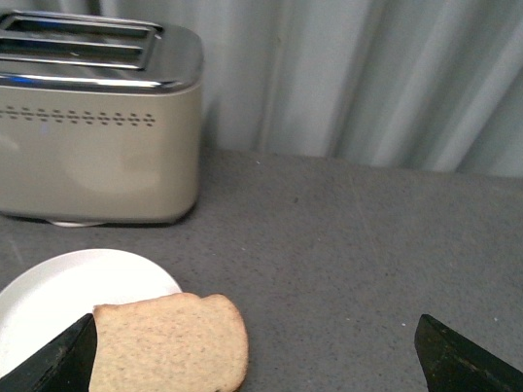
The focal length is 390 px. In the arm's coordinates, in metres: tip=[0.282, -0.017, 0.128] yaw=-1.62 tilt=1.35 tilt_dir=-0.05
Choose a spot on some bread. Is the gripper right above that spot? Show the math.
Bread: pixel (172, 352)
Going straight down, the gripper lands: below the image
Offset right in the image ≈ -0.036 m
Offset up in the image ≈ 0.113 m
Image right, in the arm's axes = (cos(yaw), sin(yaw)) = (cos(-1.62), sin(-1.62)) = (-0.049, -0.999)
Image up, in the arm's axes = (-sin(yaw), cos(yaw)) = (0.999, -0.049)
Move = offset right × image right + offset up × image up = -0.036 × (-0.049, -0.999) + 0.113 × (0.999, -0.049) = (0.115, 0.030) m
New position = tip + move = (0.282, -0.017) + (0.115, 0.030) = (0.397, 0.013) m
Length of the move = √(0.115² + 0.030²) = 0.119 m
Lined up (within 0.02 m)? 0.119 ≥ 0.02, so no
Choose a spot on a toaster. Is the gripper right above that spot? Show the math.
Toaster: pixel (71, 112)
Going straight down, the gripper lands: below the image
Offset right in the image ≈ -0.137 m
Offset up in the image ≈ 0.269 m
Image right, in the arm's axes = (cos(yaw), sin(yaw)) = (cos(-1.62), sin(-1.62)) = (-0.049, -0.999)
Image up, in the arm's axes = (-sin(yaw), cos(yaw)) = (0.999, -0.049)
Move = offset right × image right + offset up × image up = -0.137 × (-0.049, -0.999) + 0.269 × (0.999, -0.049) = (0.275, 0.124) m
New position = tip + move = (0.282, -0.017) + (0.275, 0.124) = (0.557, 0.107) m
Length of the move = √(0.275² + 0.124²) = 0.302 m
Lined up (within 0.02 m)? 0.302 ≥ 0.02, so no
